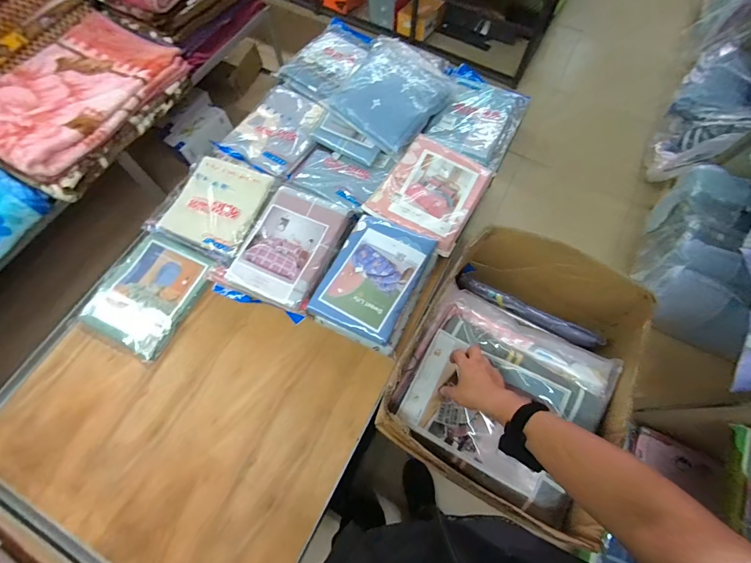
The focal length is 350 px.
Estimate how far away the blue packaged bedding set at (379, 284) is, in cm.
104.5
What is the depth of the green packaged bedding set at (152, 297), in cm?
106.3
